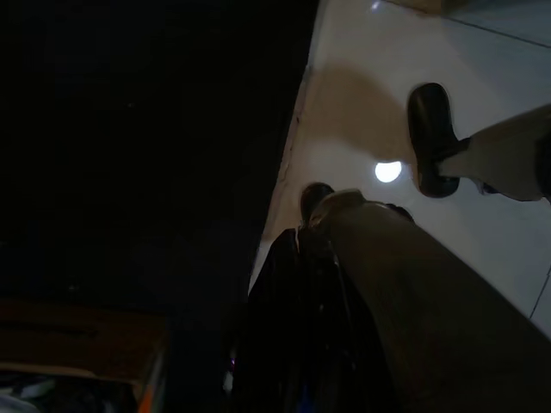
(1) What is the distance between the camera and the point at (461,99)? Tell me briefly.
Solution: That's 55.9cm.
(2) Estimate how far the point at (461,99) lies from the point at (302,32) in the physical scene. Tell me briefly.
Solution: 27.5cm or so.
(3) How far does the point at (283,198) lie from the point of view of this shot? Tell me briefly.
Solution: It's roughly 56.6cm from the lens.
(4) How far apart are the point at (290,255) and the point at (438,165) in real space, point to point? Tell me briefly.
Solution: approx 51.8cm
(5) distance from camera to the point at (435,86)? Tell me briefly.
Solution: I'd say 53.8cm.
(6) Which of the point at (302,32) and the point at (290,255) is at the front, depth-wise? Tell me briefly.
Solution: That would be the point at (290,255).
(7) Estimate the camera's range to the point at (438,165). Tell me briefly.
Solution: 53.6cm or so.
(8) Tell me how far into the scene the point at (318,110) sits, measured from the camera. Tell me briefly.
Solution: Roughly 54.8cm.
